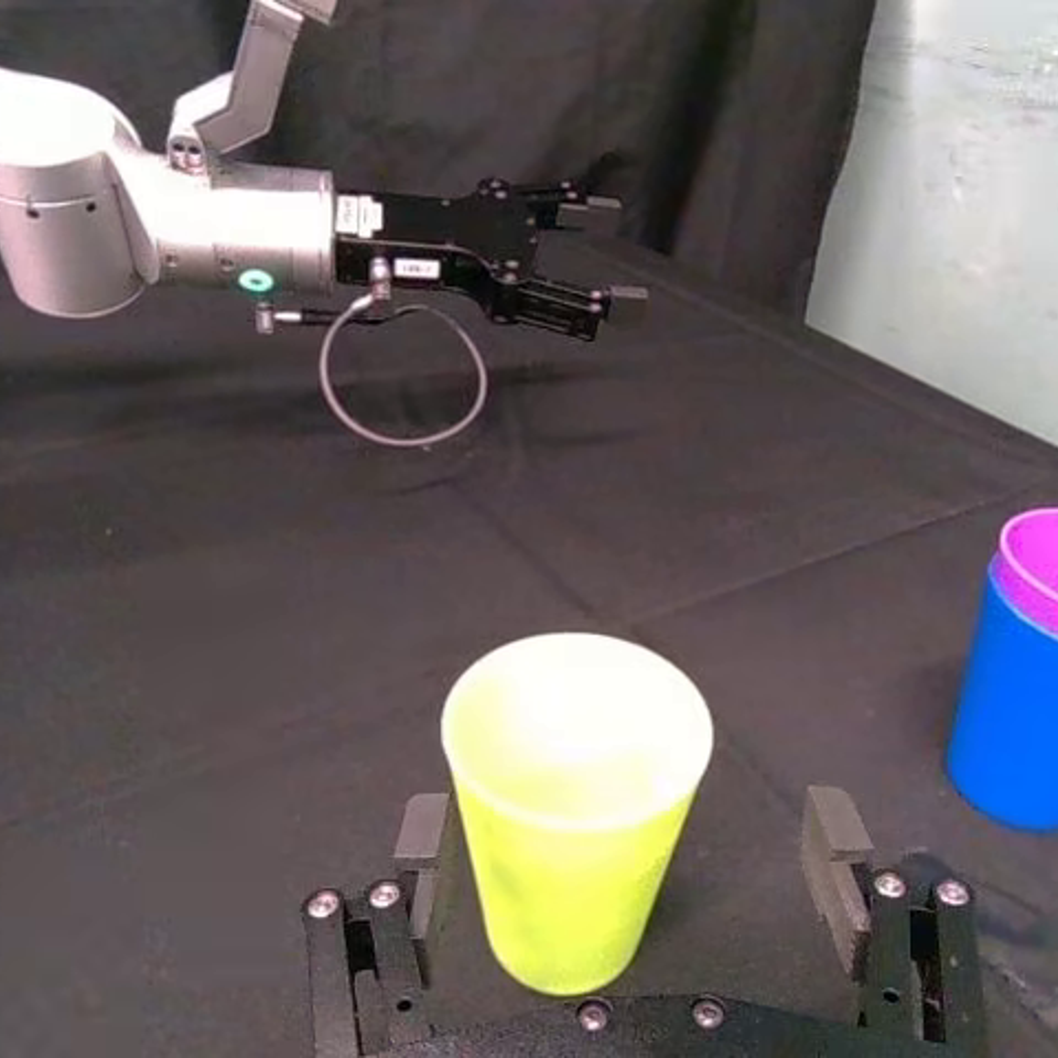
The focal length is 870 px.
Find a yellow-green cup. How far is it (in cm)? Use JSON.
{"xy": [576, 737], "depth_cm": 24.0}
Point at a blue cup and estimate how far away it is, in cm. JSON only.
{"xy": [1052, 715], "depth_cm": 25.4}
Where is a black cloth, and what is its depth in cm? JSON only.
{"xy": [199, 611], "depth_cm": 36.0}
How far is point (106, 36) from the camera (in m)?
0.702
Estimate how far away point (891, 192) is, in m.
0.923
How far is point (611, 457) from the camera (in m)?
0.494
